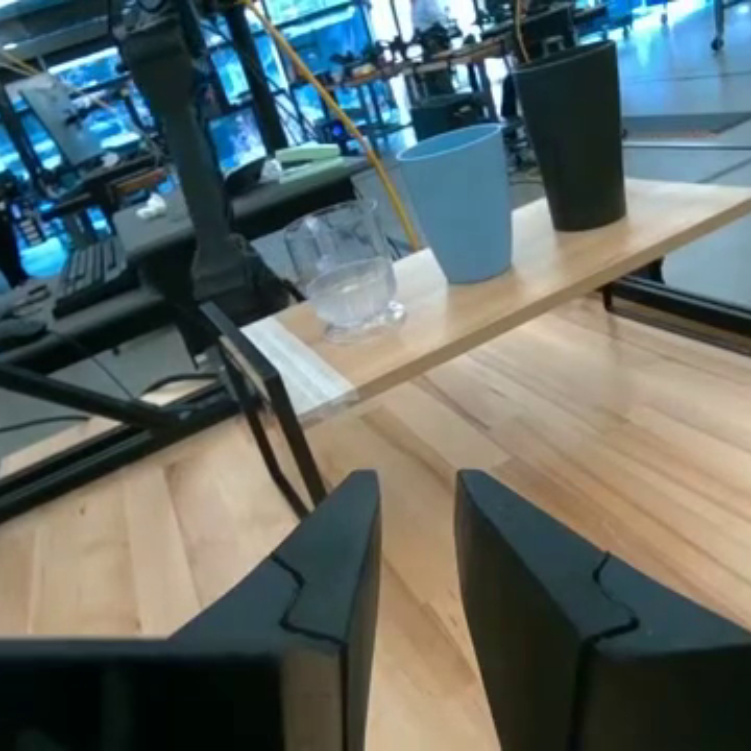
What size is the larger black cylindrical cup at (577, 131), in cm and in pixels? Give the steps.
Physical span: about 13.3 cm
Endpoints: (562, 53), (597, 225)
Span in pixels = sqrt((597 - 562)^2 + (225 - 53)^2) = 176 px
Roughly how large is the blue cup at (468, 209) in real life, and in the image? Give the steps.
Physical span: about 11.7 cm
Endpoints: (446, 132), (488, 279)
Span in pixels = sqrt((488 - 446)^2 + (279 - 132)^2) = 153 px
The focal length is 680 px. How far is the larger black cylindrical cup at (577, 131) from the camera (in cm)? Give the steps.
Depth = focal length * physical span / span in pixels = 680 * 13.3 / 176 = 51.4 cm
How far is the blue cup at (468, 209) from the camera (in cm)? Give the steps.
Depth = focal length * physical span / span in pixels = 680 * 11.7 / 153 = 52.0 cm
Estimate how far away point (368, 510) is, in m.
0.088
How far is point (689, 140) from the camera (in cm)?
343.9
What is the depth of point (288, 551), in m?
0.075
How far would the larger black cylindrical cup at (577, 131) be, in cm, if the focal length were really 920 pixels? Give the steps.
Depth = focal length * physical span / span in pixels = 920 * 13.3 / 176 = 69.5 cm
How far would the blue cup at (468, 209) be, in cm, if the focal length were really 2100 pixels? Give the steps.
Depth = focal length * physical span / span in pixels = 2100 * 11.7 / 153 = 160.6 cm
